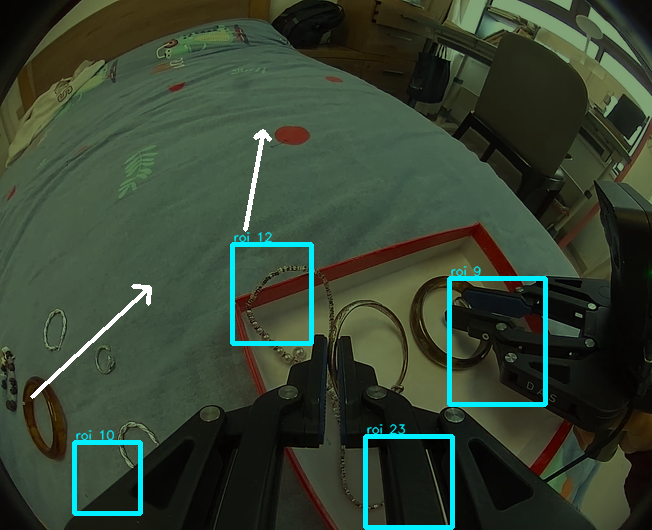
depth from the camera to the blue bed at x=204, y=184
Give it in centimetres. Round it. about 21 cm
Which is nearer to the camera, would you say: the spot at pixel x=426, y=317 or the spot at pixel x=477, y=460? the spot at pixel x=477, y=460
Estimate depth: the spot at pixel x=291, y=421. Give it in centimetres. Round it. about 6 cm
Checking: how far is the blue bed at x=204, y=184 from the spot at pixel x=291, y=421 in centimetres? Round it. about 23 cm
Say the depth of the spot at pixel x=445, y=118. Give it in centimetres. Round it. about 139 cm
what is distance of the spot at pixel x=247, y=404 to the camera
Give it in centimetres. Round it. about 13 cm
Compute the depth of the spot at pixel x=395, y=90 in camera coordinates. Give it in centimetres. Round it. about 129 cm
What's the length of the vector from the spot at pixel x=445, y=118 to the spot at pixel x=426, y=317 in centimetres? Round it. about 184 cm
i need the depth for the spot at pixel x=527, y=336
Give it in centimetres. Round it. about 11 cm
